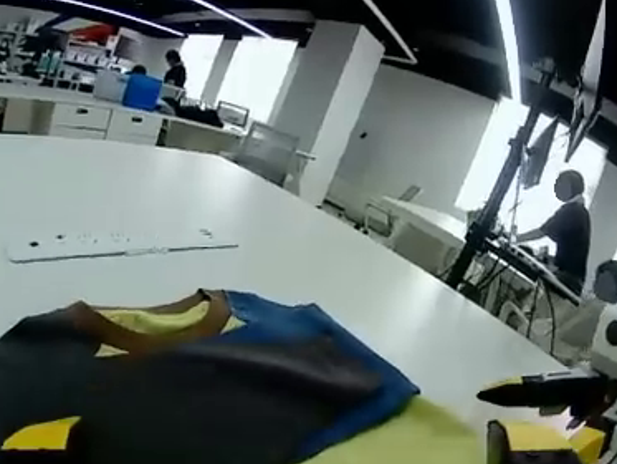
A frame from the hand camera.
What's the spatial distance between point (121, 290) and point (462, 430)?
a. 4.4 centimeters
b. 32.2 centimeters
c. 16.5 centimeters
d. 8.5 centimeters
b
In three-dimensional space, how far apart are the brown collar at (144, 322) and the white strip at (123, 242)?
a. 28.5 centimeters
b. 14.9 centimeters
b
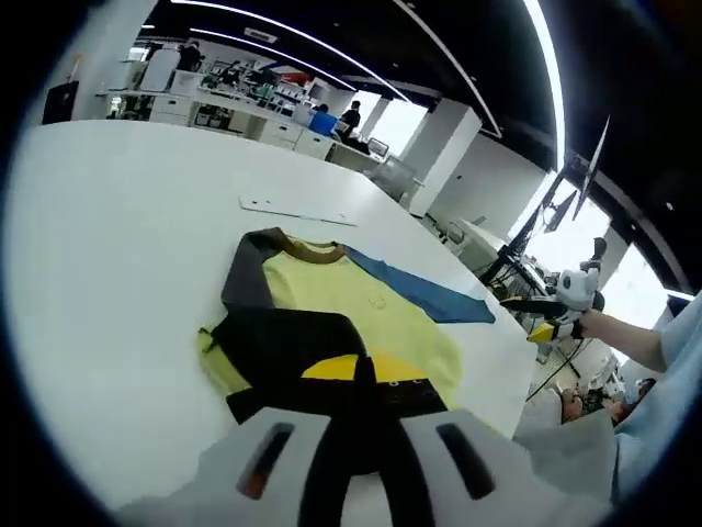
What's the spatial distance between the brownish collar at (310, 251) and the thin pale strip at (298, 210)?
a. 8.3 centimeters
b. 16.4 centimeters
b
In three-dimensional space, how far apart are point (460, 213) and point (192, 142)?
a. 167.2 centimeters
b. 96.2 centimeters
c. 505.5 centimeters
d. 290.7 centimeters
c
